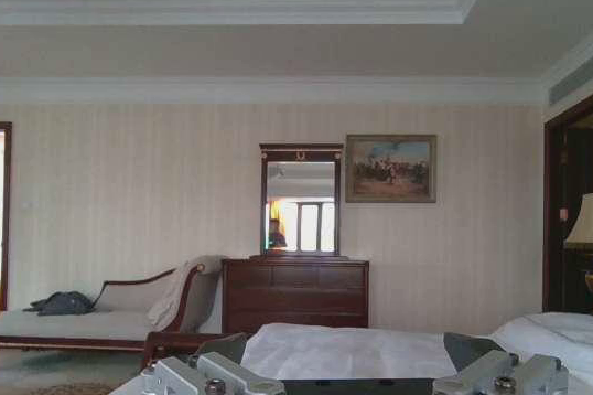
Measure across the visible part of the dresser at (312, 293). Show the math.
True span ≈ 115.6 cm
Edges: (222, 293), (368, 293)
Span in the image = 368 − 222 = 146 px
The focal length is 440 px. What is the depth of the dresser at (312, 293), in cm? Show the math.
Depth = focal length × true span ÷ span in the image = 440 × 115.6 ÷ 146 = 348.4 cm
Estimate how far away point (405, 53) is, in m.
3.369
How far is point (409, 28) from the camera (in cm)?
297.0
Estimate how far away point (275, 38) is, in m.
3.128
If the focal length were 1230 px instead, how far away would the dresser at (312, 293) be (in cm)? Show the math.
Depth = focal length × true span ÷ span in the image = 1230 × 115.6 ÷ 146 = 973.9 cm
